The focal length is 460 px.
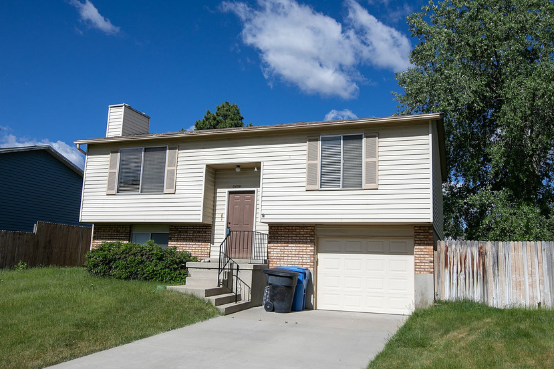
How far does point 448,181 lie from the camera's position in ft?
67.9

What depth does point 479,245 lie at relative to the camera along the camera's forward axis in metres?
11.0

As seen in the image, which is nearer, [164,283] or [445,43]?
[164,283]

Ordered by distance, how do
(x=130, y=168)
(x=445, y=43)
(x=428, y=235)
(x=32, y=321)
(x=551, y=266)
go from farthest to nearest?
(x=445, y=43) → (x=130, y=168) → (x=428, y=235) → (x=551, y=266) → (x=32, y=321)

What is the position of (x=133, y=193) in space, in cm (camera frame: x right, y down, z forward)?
(-458, 30, 1480)

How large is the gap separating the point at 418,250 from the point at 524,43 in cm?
1191

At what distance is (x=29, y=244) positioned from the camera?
15424 millimetres

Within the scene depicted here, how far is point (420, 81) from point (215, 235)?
37.0ft

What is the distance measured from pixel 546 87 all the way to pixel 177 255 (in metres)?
13.5

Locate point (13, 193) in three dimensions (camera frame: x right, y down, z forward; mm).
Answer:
(-11573, 419, 20426)

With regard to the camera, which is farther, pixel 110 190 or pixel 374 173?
pixel 110 190

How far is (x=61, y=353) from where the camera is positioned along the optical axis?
22.4ft

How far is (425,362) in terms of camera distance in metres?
6.37

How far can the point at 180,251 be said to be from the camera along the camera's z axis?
569 inches

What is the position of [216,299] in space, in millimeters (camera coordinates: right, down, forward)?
(-1454, 2769, 11001)

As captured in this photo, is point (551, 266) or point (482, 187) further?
point (482, 187)

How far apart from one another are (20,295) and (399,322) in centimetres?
833

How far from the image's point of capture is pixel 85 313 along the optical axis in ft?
28.4

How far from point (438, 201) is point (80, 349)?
1140 cm

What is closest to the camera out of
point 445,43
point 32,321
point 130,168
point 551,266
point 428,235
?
point 32,321

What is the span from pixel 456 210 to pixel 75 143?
15.5 metres

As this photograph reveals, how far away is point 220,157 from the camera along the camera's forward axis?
46.7ft

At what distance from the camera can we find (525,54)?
19.3 meters
